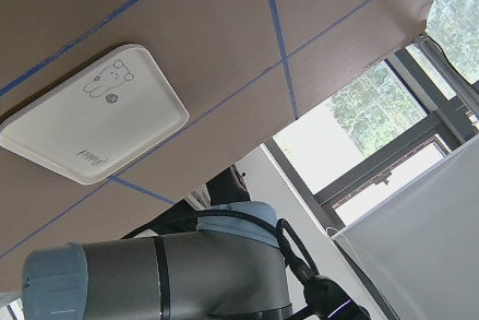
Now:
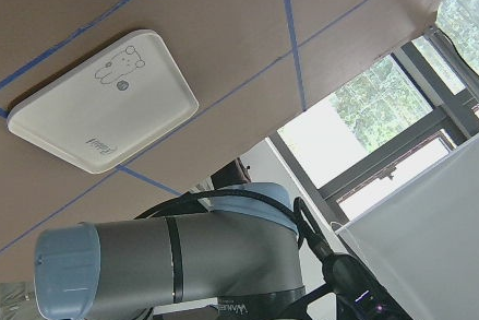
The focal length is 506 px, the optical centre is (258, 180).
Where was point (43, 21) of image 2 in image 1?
[30, 38]
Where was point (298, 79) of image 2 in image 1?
[289, 88]
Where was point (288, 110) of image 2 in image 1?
[280, 119]
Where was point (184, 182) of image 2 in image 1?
[179, 191]
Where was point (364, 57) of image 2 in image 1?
[355, 65]
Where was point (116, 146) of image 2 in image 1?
[107, 157]
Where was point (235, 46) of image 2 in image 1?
[223, 58]
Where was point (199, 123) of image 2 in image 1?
[190, 133]
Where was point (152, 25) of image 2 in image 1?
[139, 40]
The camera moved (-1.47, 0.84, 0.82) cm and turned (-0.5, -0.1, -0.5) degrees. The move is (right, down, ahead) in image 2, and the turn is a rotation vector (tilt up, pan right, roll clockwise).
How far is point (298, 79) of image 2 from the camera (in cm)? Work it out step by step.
In image 1: (289, 88)
Lens distortion: small
With the camera's turn undone = (289, 88) rotated by (0.5, 0.1, 0.5) degrees = (291, 84)
Shift in x = 291 - 298 = -7 px, too small to triangulate
Depth ≈ 109.0 cm
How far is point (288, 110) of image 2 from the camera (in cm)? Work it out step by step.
In image 1: (280, 119)
Lens distortion: small
With the camera's turn undone = (280, 119) rotated by (0.5, 0.1, 0.5) degrees = (281, 115)
Shift in x = 281 - 288 = -7 px, too small to triangulate
Depth ≈ 123.7 cm
